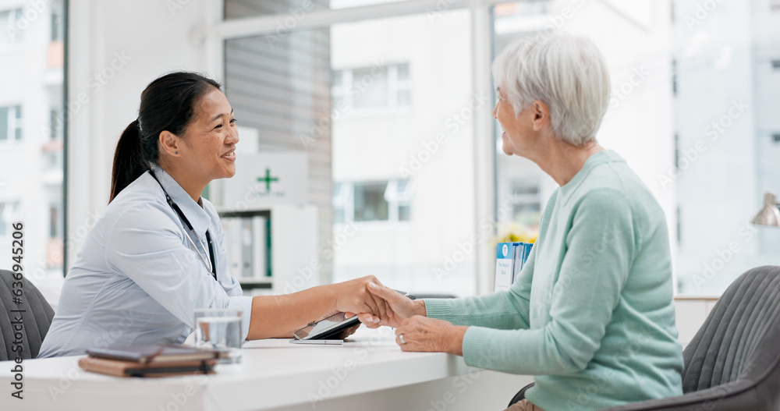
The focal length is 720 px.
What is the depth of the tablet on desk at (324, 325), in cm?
169.3
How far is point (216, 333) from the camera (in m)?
1.270
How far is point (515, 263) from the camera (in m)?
2.000
